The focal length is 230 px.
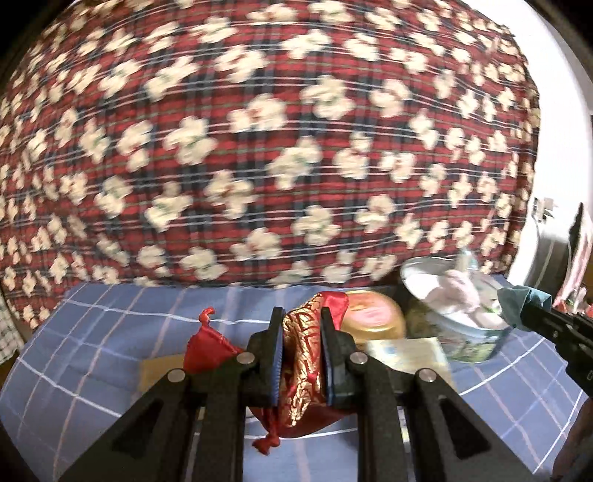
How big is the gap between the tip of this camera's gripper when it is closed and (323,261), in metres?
0.28

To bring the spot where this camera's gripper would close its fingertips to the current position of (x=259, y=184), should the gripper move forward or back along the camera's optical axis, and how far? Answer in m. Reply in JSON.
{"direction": "forward", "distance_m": 0.190}

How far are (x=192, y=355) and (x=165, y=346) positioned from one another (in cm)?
20.5

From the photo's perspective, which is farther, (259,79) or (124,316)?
(124,316)

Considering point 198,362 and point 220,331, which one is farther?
point 220,331

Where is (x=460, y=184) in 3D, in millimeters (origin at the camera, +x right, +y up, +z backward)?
(365, 160, -404)

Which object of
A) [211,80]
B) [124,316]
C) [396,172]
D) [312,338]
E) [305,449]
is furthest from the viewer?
[396,172]

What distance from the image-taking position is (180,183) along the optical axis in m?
0.29

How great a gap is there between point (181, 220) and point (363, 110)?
1.089 feet

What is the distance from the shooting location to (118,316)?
0.926ft

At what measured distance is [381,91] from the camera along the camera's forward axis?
278 mm

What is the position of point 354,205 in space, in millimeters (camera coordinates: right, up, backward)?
(93, 84, -369)

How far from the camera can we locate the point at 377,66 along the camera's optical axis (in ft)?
0.84

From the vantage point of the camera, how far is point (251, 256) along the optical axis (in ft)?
1.23

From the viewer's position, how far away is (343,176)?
0.34 metres

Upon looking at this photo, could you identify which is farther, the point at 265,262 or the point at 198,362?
the point at 265,262

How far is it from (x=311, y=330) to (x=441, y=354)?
20.4 centimetres

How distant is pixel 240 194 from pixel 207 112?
136 millimetres

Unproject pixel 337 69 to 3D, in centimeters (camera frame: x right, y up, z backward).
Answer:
(5.9, 28.0, -25.6)

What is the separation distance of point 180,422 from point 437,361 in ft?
0.81

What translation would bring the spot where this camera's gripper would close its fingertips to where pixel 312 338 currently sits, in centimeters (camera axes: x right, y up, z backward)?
(0.6, -0.3, 3.2)

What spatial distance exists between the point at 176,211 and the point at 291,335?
302 mm

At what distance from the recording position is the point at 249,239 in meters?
0.36

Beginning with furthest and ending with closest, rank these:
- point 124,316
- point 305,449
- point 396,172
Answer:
point 396,172 > point 124,316 > point 305,449

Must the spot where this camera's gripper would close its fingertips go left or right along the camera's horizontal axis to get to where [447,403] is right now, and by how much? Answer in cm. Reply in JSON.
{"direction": "right", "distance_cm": 4.7}

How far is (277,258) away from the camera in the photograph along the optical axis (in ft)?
1.27

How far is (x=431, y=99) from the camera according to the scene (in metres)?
0.30
